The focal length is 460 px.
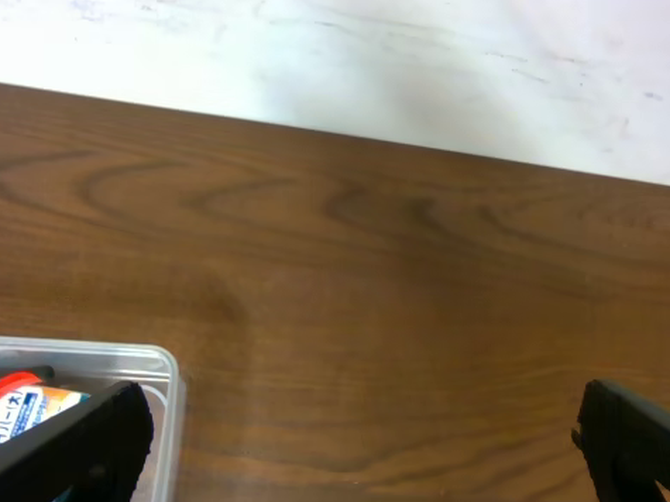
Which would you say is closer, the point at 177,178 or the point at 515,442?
the point at 515,442

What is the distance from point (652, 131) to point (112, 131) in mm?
554

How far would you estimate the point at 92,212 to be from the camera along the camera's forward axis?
1.459 ft

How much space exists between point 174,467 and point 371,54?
0.384m

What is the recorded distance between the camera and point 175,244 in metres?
0.442

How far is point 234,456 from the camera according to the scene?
1.251 feet

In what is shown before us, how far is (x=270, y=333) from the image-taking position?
0.421m

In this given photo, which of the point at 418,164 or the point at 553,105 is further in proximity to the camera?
the point at 418,164

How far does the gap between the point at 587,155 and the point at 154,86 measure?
0.469 metres

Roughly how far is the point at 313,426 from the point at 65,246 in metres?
0.280

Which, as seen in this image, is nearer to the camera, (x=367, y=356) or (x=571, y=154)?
(x=367, y=356)

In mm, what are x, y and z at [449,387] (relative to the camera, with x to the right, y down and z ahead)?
(106, 126, 420)

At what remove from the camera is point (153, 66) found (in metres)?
0.443

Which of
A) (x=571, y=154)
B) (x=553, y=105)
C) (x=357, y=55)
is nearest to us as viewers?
(x=357, y=55)

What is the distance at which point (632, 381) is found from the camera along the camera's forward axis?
440 mm

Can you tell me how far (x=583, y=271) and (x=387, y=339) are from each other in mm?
231

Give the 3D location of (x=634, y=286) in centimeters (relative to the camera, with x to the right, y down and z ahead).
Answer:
(32.4, 3.9, 47.8)

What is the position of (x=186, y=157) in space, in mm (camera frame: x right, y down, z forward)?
(-152, -96, 477)

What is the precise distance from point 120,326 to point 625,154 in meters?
0.543

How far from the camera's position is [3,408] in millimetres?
354

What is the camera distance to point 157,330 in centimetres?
41.1

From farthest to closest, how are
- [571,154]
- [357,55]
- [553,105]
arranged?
[571,154], [553,105], [357,55]

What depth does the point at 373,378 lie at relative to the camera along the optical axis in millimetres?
415
